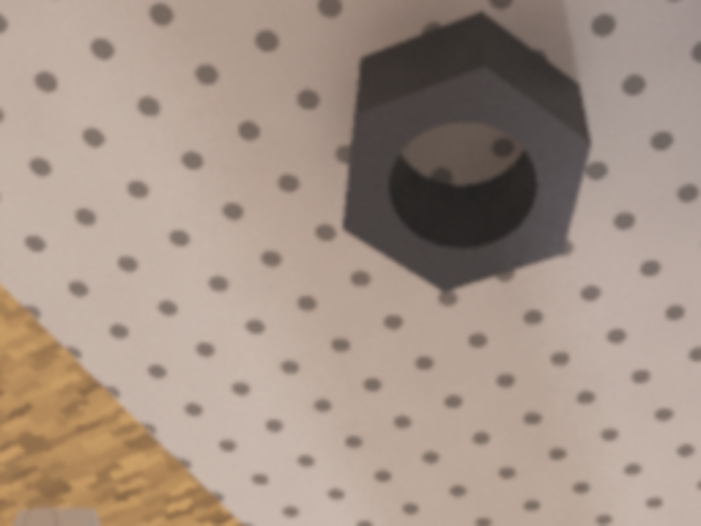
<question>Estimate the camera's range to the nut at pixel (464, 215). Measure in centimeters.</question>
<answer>I'd say 20.6 centimeters.</answer>
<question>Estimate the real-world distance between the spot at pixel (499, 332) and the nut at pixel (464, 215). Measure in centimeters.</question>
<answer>Roughly 3.8 centimeters in a straight line.</answer>
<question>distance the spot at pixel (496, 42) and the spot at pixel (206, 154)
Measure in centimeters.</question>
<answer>Roughly 5.9 centimeters in a straight line.</answer>
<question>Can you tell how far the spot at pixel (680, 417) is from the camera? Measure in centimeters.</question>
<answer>Somewhere near 24.6 centimeters.</answer>
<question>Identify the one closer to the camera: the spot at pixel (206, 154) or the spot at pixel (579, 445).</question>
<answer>Pretty sure it's the spot at pixel (206, 154).</answer>
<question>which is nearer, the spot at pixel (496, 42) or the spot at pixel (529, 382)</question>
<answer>Closer: the spot at pixel (496, 42)</answer>
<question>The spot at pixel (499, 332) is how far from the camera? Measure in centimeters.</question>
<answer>The depth is 23.5 centimeters.</answer>
